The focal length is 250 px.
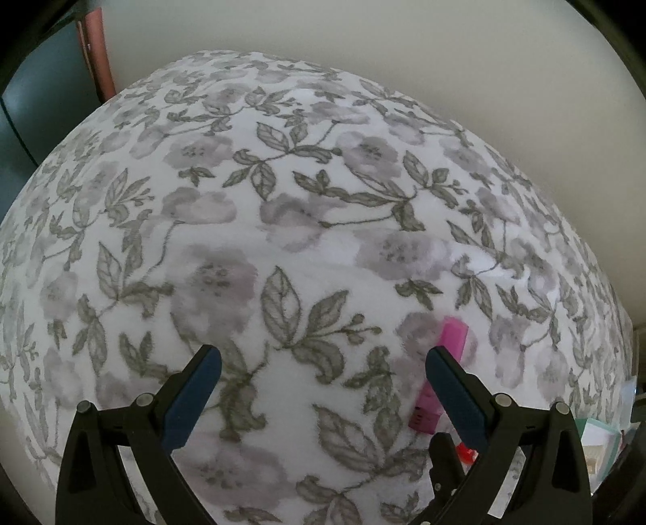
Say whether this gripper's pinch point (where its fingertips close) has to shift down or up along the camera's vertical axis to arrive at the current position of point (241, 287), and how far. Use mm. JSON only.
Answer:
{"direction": "up", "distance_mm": 29}

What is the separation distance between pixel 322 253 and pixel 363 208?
58mm

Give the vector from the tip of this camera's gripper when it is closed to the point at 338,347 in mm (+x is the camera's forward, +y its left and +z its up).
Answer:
(15, -10, -8)

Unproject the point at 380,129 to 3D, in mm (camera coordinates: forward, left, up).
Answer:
(237, -66, 166)

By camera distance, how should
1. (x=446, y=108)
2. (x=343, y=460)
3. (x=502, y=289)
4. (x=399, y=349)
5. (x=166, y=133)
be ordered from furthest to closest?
(x=446, y=108)
(x=166, y=133)
(x=502, y=289)
(x=399, y=349)
(x=343, y=460)

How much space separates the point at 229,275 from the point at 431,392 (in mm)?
149

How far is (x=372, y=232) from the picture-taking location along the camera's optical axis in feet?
0.535

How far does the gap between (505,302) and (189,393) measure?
0.763ft

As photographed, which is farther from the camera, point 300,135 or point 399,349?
point 300,135

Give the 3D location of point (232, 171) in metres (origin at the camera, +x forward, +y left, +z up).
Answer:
(0.189, 0.076, 0.091)

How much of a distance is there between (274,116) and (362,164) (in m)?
0.115

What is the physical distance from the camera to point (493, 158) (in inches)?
10.16

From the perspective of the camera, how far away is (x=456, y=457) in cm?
9.7

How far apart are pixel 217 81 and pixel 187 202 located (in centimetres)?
25.0

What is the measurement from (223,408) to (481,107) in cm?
46.5

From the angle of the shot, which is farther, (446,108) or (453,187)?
(446,108)

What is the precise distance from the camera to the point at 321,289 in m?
0.158

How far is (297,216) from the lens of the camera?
6.99 inches

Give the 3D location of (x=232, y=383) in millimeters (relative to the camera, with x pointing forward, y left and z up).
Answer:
(129, 52, -62)

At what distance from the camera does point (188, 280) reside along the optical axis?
0.148 meters

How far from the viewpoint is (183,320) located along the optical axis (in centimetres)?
13.8

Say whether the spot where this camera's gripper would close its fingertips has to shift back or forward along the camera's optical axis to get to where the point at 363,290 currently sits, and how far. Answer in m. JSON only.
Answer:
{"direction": "forward", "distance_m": 0.032}

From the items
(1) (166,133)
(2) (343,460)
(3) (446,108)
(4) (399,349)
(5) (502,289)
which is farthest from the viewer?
(3) (446,108)

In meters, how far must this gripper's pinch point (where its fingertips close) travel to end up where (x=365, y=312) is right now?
0.040

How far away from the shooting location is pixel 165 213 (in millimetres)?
166

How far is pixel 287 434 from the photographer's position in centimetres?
12.2

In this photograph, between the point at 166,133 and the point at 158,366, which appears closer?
the point at 158,366
